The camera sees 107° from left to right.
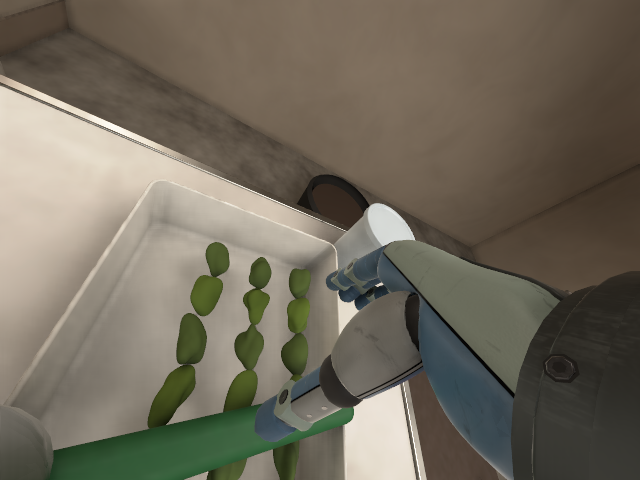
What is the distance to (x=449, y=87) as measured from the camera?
1473mm

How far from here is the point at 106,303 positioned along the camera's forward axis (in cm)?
18.9

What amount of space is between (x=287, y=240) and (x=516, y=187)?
8.590ft

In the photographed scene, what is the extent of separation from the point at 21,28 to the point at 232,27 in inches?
34.79

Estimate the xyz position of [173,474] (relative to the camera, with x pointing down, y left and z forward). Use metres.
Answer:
(0.110, 0.069, 0.111)

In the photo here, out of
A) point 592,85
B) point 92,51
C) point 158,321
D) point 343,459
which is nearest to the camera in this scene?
point 343,459

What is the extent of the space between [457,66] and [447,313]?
1850 mm

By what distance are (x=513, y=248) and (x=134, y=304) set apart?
10.327ft

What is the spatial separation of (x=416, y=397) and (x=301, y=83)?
1.923 m

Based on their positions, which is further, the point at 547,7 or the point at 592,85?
the point at 592,85

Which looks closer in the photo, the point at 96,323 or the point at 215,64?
the point at 96,323

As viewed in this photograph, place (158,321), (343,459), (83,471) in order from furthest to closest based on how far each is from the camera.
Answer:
(158,321) → (343,459) → (83,471)

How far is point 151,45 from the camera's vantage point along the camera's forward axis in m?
1.310

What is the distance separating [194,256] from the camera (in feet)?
0.820

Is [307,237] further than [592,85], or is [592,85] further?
[592,85]

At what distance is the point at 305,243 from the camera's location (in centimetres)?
27.5

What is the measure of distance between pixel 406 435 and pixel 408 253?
1.010 ft

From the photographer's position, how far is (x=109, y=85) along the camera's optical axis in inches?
47.48

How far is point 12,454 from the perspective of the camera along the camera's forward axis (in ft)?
0.265

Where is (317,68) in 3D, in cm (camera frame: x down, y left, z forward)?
(-101.2, 1.5, 139.4)

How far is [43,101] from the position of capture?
0.249 metres

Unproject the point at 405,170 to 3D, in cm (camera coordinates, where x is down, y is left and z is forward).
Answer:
(-58.0, -71.4, 197.3)

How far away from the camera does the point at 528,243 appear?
2373mm
